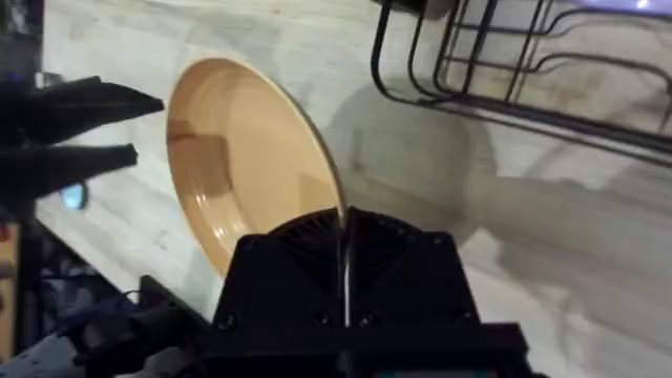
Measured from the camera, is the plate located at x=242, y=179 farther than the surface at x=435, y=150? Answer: nope
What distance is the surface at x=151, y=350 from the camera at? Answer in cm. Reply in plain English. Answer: From where the picture was taken, the surface at x=151, y=350 is about 53.9 centimetres away.
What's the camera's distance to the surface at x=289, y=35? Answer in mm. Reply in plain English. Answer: Seen from the camera, the surface at x=289, y=35 lies at a depth of 440 millimetres.
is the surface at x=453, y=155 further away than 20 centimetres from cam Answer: yep
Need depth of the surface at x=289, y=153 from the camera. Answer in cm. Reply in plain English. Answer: The distance between the lens and the surface at x=289, y=153 is 21.7 centimetres.
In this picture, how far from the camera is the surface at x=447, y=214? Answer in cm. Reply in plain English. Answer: The depth of the surface at x=447, y=214 is 35.8 centimetres.
